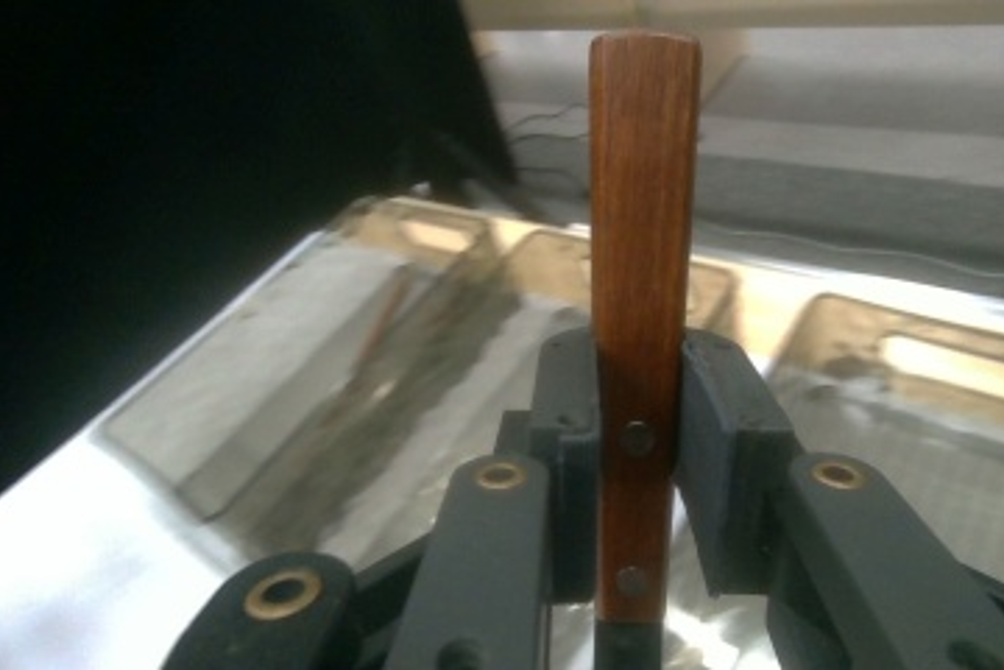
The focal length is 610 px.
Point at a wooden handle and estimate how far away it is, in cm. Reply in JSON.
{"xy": [645, 65], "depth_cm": 7.7}
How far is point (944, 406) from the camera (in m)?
0.323
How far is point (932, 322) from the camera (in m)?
0.287
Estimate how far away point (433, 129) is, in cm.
147.7
